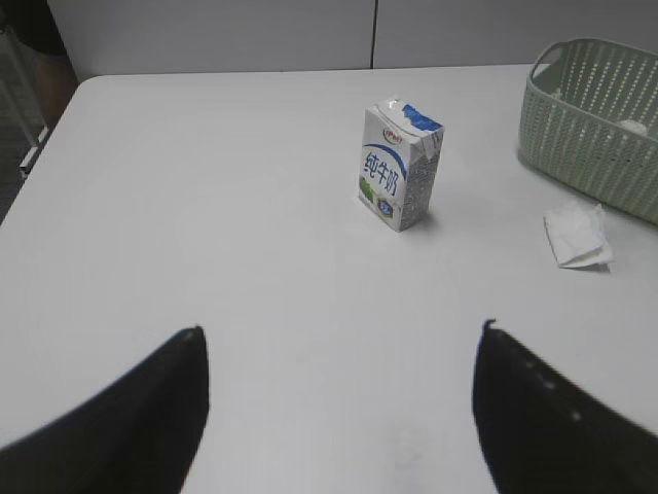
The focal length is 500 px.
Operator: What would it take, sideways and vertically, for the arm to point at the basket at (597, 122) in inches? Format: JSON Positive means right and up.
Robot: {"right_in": 9, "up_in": 0}
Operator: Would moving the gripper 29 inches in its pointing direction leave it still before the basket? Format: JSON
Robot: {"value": false}
